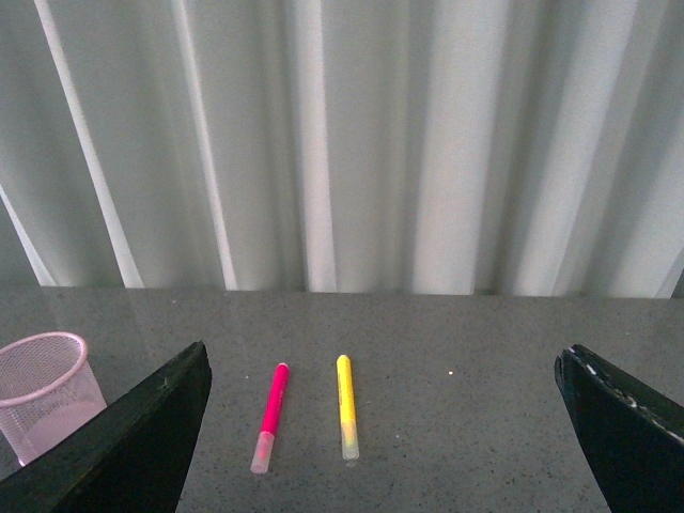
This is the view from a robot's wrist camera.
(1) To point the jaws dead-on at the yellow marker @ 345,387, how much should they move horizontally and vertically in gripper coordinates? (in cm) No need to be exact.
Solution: Move the gripper 1 cm to the left and 28 cm down.
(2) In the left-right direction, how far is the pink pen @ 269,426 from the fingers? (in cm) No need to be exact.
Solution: Close to 8 cm to the left.
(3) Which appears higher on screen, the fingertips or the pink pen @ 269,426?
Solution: In the picture, the fingertips appear higher than the pink pen @ 269,426.
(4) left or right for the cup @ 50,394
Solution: Left, that's it.
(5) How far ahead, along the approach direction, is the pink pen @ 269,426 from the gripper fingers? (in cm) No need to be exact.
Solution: Around 21 cm to go.
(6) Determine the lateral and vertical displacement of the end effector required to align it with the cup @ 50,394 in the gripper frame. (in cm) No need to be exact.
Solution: To center the cup @ 50,394 on the tool axis, the gripper moves 24 cm to the left and 19 cm down.
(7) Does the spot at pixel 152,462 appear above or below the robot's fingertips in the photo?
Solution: In the photo, the spot at pixel 152,462 is below the robot's fingertips.
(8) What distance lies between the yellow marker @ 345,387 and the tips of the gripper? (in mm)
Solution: 385 mm.
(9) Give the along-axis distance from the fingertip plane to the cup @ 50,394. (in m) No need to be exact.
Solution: Looks like 0.16 m.
